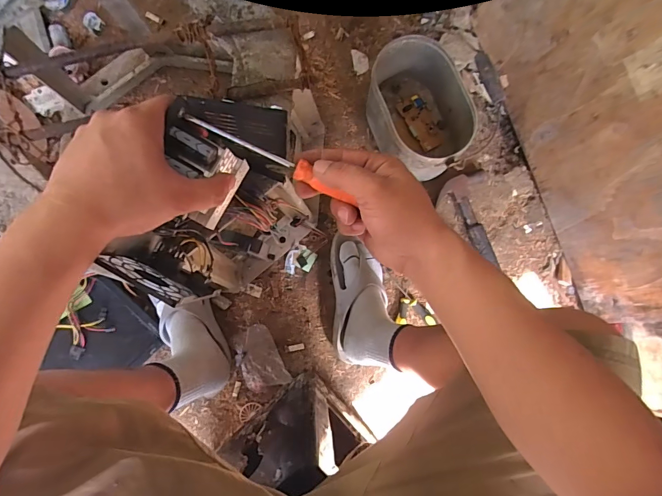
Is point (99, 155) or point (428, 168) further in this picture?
point (428, 168)

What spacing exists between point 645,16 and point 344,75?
0.529 m

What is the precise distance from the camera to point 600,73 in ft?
2.218

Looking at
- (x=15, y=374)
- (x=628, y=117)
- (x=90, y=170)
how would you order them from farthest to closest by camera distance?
1. (x=628, y=117)
2. (x=90, y=170)
3. (x=15, y=374)

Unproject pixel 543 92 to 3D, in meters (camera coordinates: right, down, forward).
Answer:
(0.439, -0.320, 0.768)

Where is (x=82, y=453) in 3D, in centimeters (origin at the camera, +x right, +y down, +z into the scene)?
(-20.9, 17.3, 31.9)

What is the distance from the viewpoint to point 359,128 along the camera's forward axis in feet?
2.681

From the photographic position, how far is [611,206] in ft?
2.337

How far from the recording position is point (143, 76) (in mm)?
761

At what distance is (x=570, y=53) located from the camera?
27.98 inches

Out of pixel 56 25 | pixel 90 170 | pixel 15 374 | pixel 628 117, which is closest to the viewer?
pixel 15 374

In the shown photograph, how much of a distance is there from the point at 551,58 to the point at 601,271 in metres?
0.437

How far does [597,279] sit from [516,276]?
153mm

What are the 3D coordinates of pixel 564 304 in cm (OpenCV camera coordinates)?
(49.9, 12.0, 79.4)

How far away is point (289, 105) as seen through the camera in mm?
450

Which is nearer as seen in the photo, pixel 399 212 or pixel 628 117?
pixel 399 212

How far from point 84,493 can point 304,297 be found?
51.1cm

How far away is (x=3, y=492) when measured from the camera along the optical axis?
274 mm

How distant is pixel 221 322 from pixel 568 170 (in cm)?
77.1

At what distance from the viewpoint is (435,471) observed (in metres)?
0.343

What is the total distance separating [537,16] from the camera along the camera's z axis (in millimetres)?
742

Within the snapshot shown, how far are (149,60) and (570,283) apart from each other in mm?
978

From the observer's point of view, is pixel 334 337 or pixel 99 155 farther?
pixel 334 337
